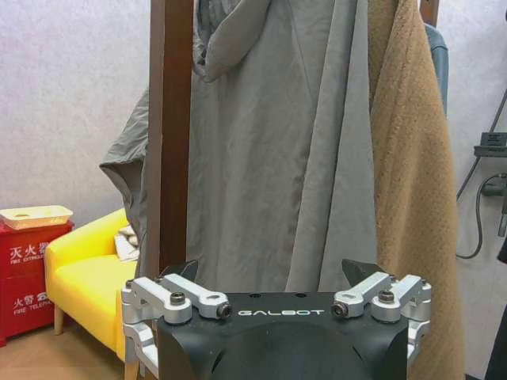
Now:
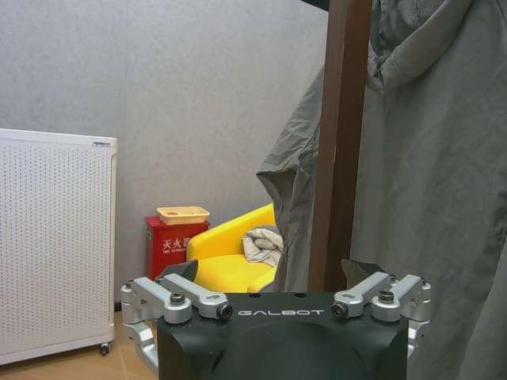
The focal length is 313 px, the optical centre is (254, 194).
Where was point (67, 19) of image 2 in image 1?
out of view
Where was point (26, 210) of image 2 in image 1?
out of view
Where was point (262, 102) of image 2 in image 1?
hidden
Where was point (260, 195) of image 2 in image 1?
hidden
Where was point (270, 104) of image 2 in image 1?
hidden
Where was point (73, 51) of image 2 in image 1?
out of view
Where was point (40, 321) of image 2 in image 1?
out of view
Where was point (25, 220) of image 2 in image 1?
out of view
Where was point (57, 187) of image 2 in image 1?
out of view
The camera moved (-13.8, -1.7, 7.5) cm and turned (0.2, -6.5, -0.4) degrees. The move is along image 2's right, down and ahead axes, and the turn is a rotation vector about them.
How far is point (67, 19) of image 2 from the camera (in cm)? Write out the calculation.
Same point in image 1: out of view, so can't triangulate
Depth: about 138.4 cm
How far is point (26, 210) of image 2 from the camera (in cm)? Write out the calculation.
Same point in image 1: out of view, so can't triangulate
Depth: about 111.3 cm
